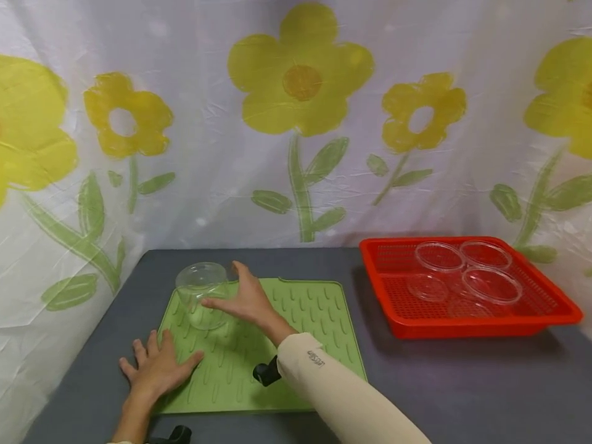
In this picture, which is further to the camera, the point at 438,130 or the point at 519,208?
the point at 519,208

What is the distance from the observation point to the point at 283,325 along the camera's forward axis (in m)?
0.464

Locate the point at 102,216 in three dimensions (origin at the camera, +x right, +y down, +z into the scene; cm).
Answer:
(-36.7, -1.1, 55.1)

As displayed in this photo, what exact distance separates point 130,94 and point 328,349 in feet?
2.149

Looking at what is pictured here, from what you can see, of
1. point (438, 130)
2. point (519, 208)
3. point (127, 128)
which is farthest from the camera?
point (519, 208)

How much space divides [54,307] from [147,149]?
14.43 inches

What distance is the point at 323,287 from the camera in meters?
0.713

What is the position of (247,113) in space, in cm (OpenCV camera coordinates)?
(-9.8, -24.2, 59.5)

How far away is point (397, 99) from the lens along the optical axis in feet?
2.030

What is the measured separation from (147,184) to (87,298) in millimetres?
295

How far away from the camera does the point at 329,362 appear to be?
384 millimetres

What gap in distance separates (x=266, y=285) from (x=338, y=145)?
1.315 feet

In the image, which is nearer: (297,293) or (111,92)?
(111,92)

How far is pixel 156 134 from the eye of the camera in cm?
60.3

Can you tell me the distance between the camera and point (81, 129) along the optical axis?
1.547 feet

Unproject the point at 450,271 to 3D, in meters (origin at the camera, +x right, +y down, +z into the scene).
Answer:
(0.335, 0.120, 0.658)

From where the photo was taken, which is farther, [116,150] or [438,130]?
[438,130]

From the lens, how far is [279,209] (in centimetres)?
78.2

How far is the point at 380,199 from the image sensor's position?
76.2 centimetres

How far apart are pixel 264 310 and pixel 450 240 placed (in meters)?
0.468

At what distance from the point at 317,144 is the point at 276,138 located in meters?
0.094

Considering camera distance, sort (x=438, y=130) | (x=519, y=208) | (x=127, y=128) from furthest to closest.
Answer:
1. (x=519, y=208)
2. (x=438, y=130)
3. (x=127, y=128)

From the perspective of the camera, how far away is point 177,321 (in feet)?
2.059
